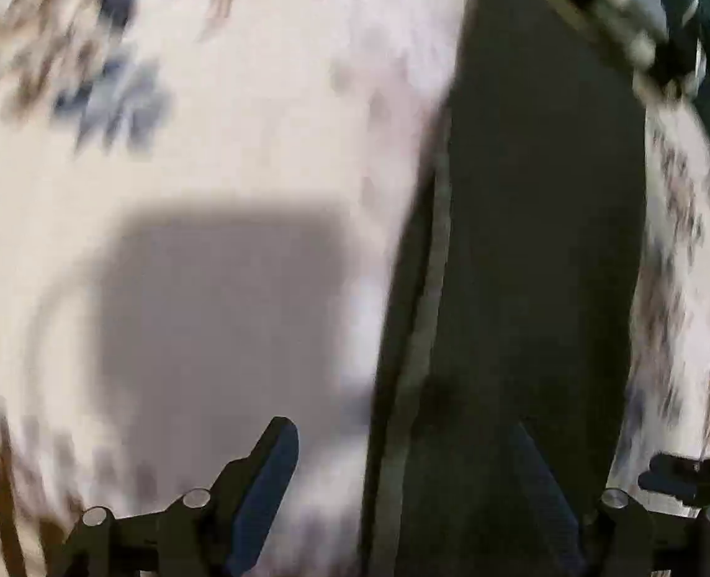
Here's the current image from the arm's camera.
the floral bedspread near (202, 104)–the surface at (315, 12) distance (inches): 3
pixel of the dark folded garment: (530, 272)
